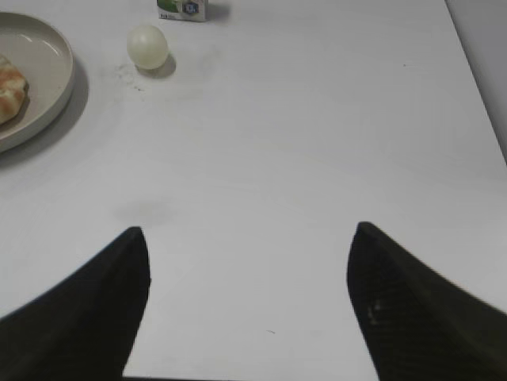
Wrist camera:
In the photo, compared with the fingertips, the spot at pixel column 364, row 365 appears lower.
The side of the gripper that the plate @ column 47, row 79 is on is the left.
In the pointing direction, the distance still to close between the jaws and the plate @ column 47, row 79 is 33.4 cm.
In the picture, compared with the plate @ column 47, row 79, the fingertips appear lower.
